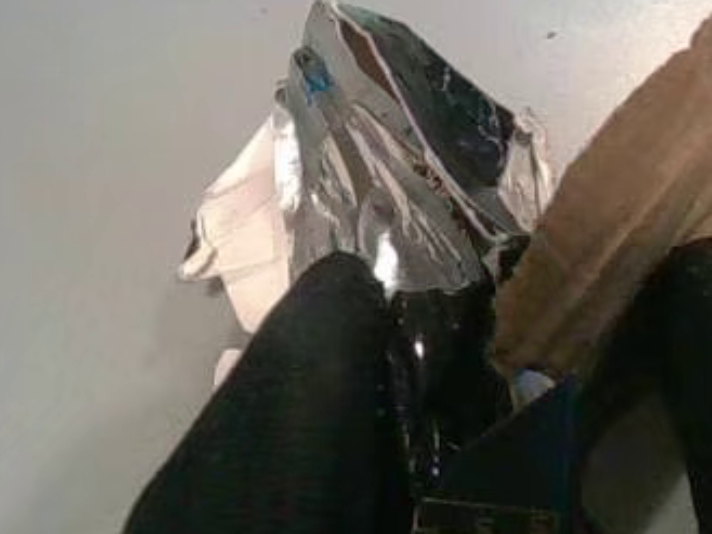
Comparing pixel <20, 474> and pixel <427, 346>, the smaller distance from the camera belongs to pixel <427, 346>.
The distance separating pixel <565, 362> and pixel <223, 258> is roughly 2.1 inches.
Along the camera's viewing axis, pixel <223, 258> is 5.1 inches out.
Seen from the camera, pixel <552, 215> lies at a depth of 3.9 inches.
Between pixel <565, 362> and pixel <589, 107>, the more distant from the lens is pixel <589, 107>.
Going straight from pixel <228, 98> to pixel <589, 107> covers 2.8 inches.
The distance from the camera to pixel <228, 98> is 6.3 inches.
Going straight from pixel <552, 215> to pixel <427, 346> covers 0.8 inches.
